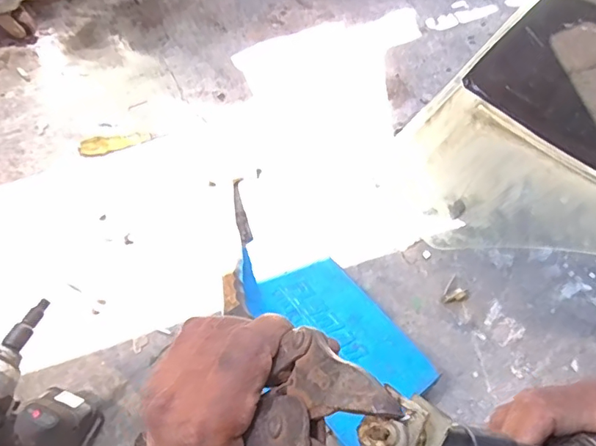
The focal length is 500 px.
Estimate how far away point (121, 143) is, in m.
0.875
